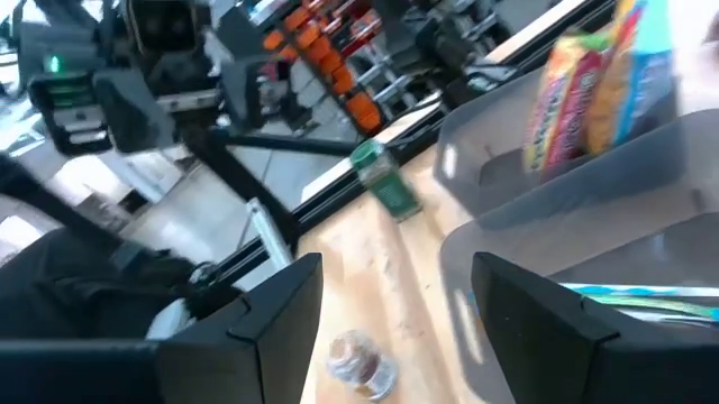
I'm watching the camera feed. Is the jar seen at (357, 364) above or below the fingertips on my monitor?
below

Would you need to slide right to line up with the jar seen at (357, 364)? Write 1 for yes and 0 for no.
0

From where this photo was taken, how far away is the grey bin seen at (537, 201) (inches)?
10.4 inches

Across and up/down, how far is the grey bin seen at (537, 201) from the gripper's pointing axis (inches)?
right: 4.7 inches, then down: 1.4 inches

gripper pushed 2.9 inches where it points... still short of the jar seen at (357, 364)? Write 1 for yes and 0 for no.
1

